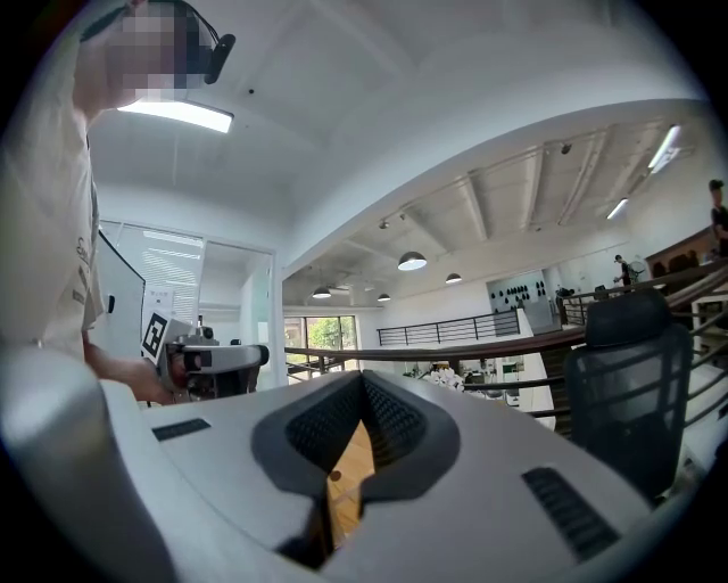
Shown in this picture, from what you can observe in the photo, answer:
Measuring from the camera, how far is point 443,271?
6.703 m

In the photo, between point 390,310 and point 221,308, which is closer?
point 221,308

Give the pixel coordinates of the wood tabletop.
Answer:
(347, 473)

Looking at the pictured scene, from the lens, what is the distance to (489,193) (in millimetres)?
3312

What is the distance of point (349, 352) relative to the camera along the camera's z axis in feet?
4.717

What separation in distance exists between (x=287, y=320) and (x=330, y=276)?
2.580m

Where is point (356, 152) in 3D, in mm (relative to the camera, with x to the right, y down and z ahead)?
(-89, -1514, 1622)

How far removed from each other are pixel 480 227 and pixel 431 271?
270.2 centimetres

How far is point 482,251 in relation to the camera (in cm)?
581.1

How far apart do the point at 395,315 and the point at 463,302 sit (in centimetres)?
309.4

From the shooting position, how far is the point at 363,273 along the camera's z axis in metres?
6.868

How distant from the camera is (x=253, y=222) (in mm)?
2123

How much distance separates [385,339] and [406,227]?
533.9 centimetres

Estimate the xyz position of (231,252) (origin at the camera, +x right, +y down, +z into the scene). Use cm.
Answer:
(-180.7, -47.1, 195.0)

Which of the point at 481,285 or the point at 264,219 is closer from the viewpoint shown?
the point at 264,219

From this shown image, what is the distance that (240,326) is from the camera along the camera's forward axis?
369.5 centimetres

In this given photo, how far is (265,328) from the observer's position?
2.155 metres

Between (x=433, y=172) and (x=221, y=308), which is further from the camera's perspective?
(x=221, y=308)
